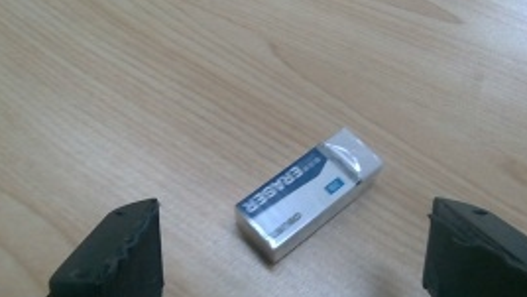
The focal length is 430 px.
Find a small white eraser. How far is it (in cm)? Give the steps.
Pixel: (295, 201)
Endpoints: (250, 238), (365, 146)
Size in the image = √((365 - 250)² + (238 - 146)²) = 147 px
True size ≈ 4.5 cm
Distance from the camera = focal length × true size / size in the image = 430 × 4.5 / 147 = 13.2 cm
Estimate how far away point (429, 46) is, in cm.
15.9
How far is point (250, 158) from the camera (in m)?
0.14
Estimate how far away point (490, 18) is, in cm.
16.5
